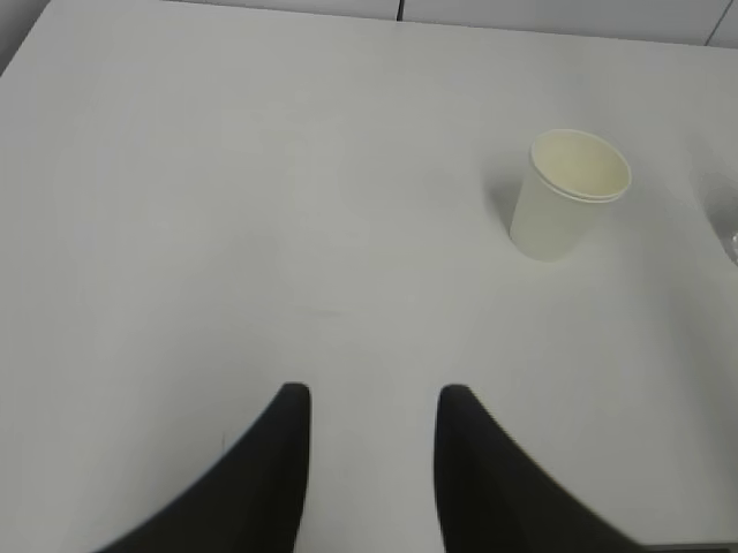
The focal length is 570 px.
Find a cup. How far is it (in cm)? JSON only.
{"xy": [578, 173], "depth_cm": 45.0}
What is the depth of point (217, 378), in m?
0.361
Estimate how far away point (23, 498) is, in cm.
30.5
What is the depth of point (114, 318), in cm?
38.1
